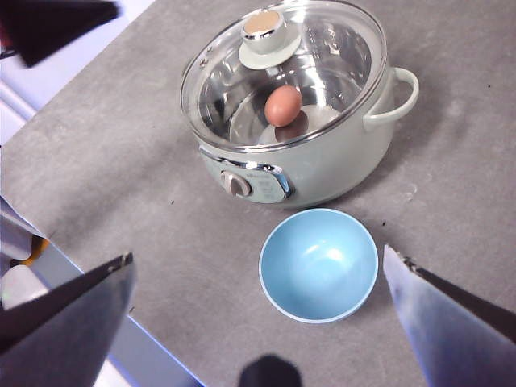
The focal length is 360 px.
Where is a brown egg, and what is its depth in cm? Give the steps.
Location: (284, 102)
Opposite edges: (268, 120), (298, 91)
Size in pixels = sqrt((298 - 268)^2 + (120 - 91)^2) = 42 px
Real size: about 5.2 cm
Depth = focal length * real size / size in pixels = 360 * 5.2 / 42 = 44.6 cm
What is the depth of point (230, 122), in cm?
47.7
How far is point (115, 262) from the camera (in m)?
0.10
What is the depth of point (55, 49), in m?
0.26
